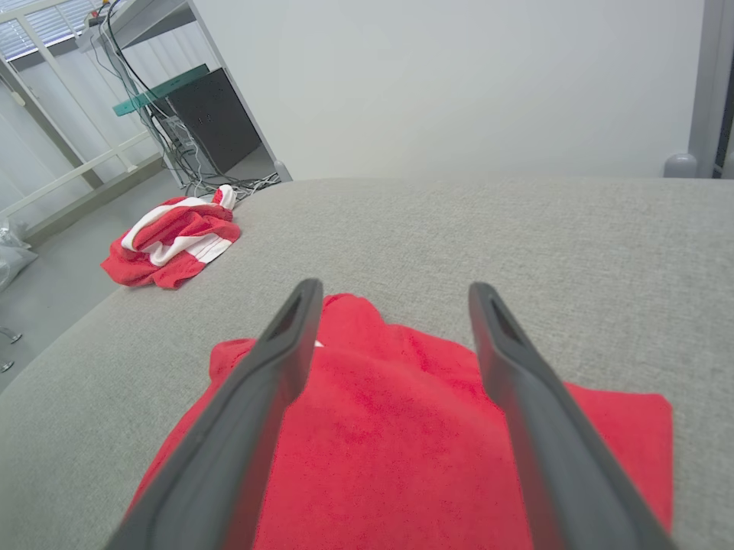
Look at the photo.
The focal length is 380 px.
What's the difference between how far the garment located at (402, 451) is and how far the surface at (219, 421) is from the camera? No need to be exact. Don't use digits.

eighty-nine millimetres

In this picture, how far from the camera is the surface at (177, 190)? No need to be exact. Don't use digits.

two thousand two hundred forty-nine millimetres

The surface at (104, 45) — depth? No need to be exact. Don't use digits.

one thousand five hundred seventy-one millimetres

